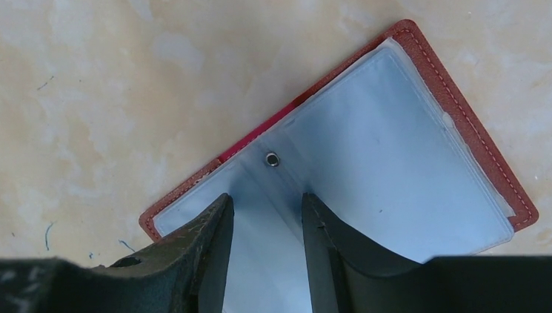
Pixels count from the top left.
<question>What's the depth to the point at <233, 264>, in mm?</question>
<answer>169 mm.</answer>
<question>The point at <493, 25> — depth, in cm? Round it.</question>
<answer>13 cm.</answer>
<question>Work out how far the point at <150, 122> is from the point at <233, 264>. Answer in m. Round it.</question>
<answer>0.08 m.</answer>
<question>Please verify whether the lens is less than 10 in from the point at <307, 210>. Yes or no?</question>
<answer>Yes.</answer>
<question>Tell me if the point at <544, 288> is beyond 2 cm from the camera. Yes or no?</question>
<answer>Yes.</answer>
